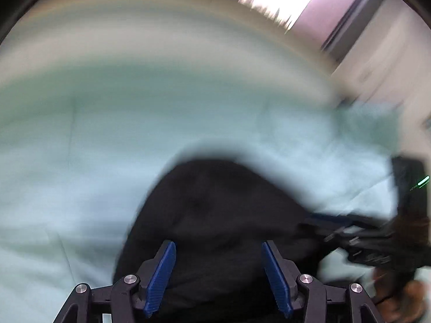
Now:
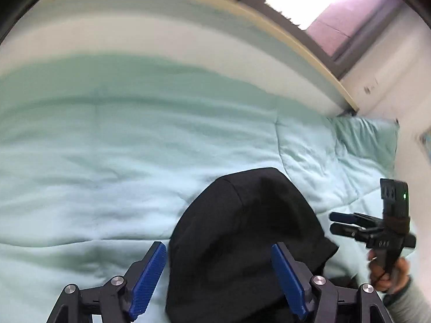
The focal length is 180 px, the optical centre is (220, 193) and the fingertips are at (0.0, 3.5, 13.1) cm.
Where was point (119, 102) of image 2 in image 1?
[96, 108]
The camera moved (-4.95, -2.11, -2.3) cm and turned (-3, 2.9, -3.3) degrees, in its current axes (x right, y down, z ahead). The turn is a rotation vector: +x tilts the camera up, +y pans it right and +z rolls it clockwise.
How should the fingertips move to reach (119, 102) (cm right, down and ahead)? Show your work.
Match in image 1: (96, 108)
Lens distortion: too large to triangulate
Depth by eye ~ 23.1 cm
Right of the camera ~ -16.5 cm
Down from the camera ~ -14.9 cm
Offset = (right, down, depth) - fingertips = (-16.5, -14.9, 23.1) - (0.0, 3.5, 13.1) = (-16.5, -18.4, 10.0) cm
Between the fingers? no
